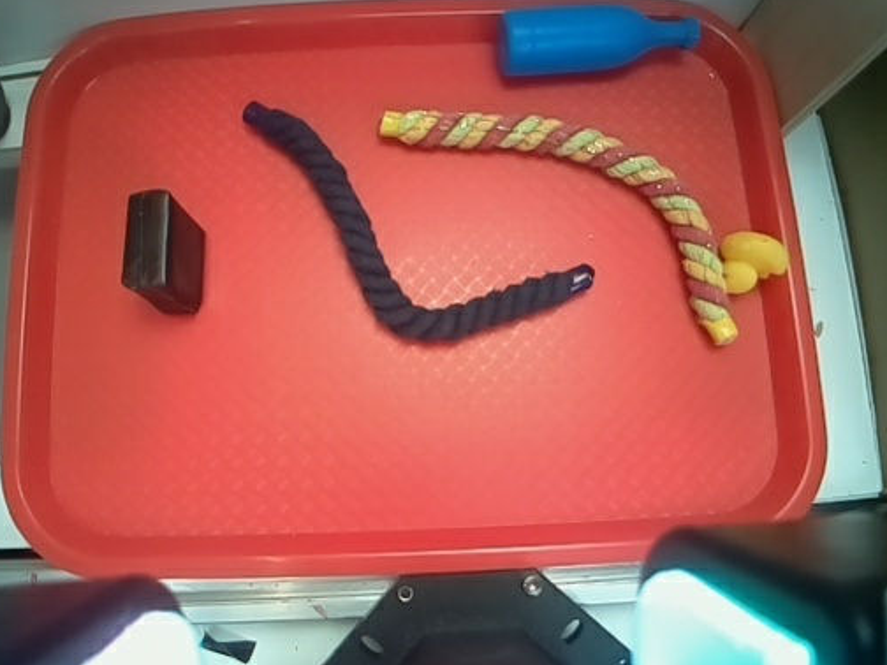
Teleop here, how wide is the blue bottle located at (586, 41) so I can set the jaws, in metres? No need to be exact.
around 0.03 m
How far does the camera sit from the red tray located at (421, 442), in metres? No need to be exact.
around 0.30 m
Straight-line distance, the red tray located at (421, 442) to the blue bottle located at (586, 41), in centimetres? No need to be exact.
around 23 cm
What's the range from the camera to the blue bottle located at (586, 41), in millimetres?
around 301 mm
